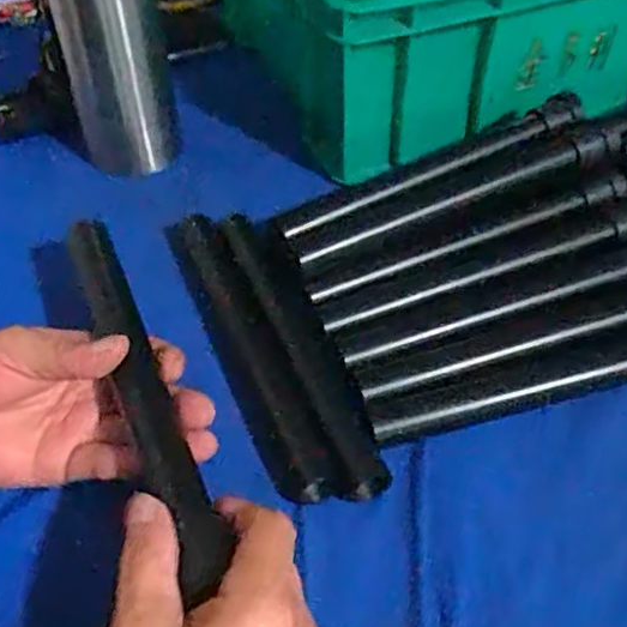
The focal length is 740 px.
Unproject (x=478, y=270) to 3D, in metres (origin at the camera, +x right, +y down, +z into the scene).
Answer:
(0.108, -0.028, 0.475)

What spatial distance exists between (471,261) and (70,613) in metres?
0.31

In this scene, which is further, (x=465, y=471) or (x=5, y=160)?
(x=5, y=160)

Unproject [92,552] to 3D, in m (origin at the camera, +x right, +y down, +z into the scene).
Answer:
(-0.109, 0.119, 0.372)

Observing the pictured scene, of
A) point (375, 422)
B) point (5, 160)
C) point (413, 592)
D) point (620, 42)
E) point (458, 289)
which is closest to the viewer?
point (413, 592)

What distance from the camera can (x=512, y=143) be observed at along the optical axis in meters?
0.51

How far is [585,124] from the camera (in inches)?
20.55

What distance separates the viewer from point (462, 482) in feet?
1.26

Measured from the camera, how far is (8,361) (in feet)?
1.22

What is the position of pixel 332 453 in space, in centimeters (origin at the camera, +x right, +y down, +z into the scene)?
(1.1, 7.6, 39.9)

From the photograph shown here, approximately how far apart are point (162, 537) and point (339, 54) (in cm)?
33.6

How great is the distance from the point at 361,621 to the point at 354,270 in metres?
0.21

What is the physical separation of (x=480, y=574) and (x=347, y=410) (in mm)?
111

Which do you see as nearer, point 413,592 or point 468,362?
point 413,592

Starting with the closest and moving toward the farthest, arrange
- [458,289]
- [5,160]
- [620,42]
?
1. [458,289]
2. [620,42]
3. [5,160]

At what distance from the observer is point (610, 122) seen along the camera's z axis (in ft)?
1.74

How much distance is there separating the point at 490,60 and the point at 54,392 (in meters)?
0.37

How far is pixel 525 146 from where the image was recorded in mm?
506

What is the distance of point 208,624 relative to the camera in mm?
264

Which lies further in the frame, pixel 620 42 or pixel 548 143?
pixel 620 42

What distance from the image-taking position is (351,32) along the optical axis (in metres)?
0.47

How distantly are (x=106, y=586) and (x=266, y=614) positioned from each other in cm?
13.1

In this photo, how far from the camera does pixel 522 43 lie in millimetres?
530
